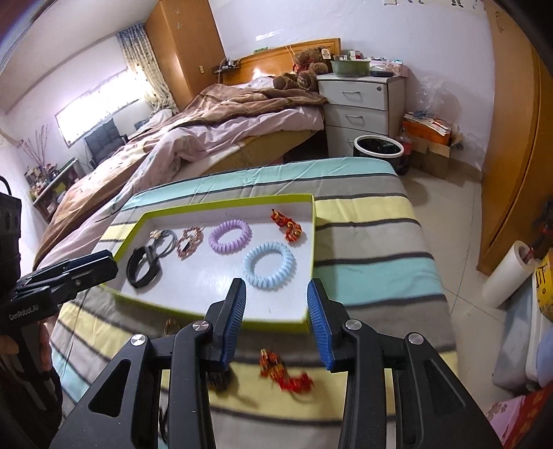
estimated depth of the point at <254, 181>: 35 centimetres
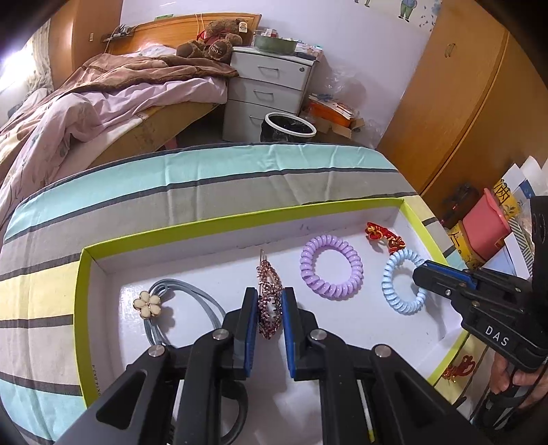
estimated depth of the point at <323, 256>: 16 centimetres
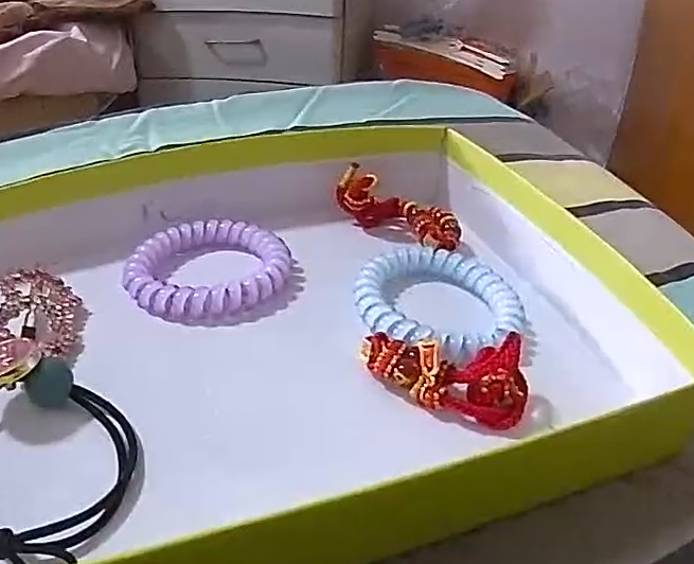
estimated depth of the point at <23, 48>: 86 centimetres
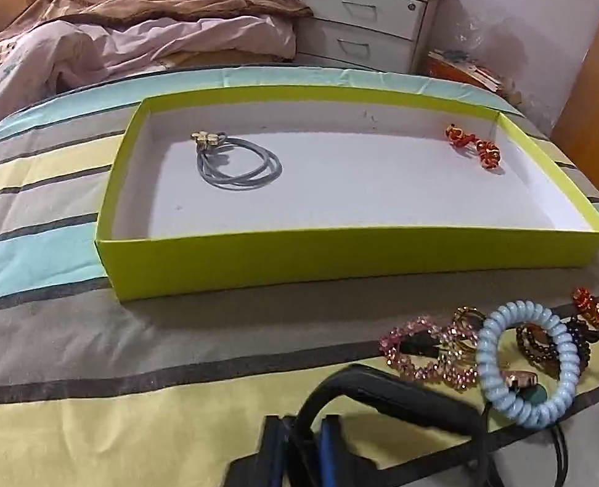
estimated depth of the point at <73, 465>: 10 centimetres
